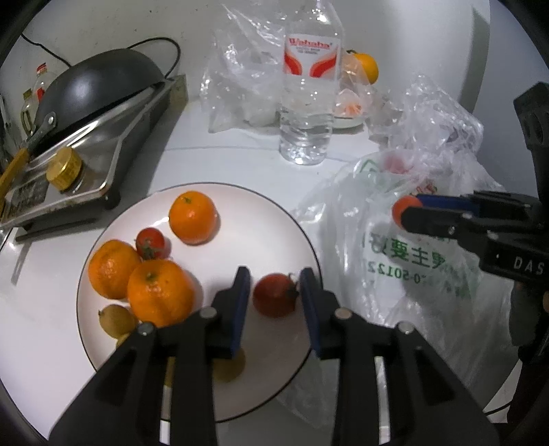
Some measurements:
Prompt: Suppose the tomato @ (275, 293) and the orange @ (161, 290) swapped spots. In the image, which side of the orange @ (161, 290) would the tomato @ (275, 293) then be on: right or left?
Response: left

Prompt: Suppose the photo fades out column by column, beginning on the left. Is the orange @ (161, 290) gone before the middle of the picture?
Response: yes

